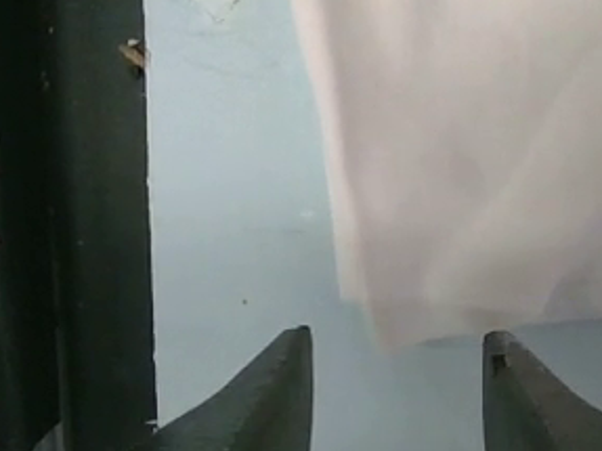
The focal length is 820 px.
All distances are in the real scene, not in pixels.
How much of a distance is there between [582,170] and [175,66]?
0.090 m

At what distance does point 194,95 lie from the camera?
18.4 cm

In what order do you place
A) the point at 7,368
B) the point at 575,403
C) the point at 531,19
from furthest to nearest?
1. the point at 7,368
2. the point at 531,19
3. the point at 575,403

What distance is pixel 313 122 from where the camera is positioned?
180mm

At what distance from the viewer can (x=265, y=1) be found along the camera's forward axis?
177mm

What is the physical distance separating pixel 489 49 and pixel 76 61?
0.099 meters

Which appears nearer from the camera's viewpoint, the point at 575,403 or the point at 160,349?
the point at 575,403

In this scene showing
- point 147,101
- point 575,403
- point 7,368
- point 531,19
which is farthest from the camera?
point 7,368

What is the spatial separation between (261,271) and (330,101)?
42 mm

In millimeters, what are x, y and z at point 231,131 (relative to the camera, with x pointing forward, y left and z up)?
(184, 15, 21)

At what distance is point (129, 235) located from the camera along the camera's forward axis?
208mm

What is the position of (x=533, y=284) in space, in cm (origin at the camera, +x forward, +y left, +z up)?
(17.6, -5.1, -1.3)

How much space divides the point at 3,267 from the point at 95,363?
36mm

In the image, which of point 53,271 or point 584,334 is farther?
point 53,271

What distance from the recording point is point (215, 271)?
19.2cm

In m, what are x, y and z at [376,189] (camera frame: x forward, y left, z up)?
(0.179, -0.017, 0.008)

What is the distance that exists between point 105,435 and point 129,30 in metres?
0.105

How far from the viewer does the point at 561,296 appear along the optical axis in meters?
0.175

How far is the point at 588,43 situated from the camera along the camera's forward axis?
163 mm

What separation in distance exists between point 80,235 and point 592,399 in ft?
0.429

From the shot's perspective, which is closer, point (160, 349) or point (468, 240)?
point (468, 240)

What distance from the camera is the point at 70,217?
0.700 ft

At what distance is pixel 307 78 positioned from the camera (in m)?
0.178
